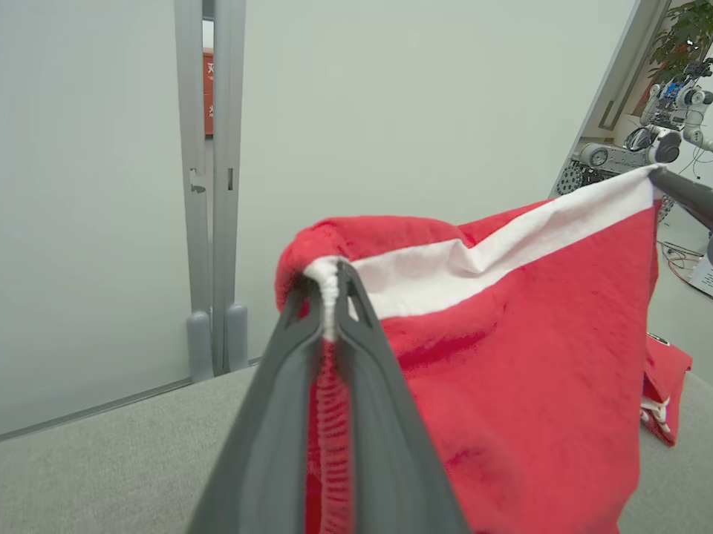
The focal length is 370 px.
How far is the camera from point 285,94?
51.3cm

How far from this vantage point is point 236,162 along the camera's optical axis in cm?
52.5

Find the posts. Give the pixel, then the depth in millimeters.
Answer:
(229, 223), 572 millimeters

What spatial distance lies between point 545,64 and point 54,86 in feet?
2.961

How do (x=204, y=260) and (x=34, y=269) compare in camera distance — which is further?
(x=204, y=260)

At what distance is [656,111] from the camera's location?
214.1cm

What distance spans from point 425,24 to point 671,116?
7.305ft

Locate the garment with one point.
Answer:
(506, 356)

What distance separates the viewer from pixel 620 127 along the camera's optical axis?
344.4cm

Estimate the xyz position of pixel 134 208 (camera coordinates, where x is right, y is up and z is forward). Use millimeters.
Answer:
(-314, 84, 475)

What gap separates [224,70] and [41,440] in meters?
0.461

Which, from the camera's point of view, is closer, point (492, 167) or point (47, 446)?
point (47, 446)

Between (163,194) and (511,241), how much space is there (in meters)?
0.465

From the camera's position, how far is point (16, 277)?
42.9 cm

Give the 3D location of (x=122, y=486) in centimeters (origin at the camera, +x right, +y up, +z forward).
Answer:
(-18.0, -17.1, 25.9)

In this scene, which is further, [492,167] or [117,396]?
[492,167]

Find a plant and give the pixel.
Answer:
(691,30)

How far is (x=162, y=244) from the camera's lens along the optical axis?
525 mm

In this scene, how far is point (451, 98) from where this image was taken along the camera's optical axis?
0.702m

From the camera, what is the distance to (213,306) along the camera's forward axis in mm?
643

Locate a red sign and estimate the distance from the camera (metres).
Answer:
(208, 89), 0.455 metres
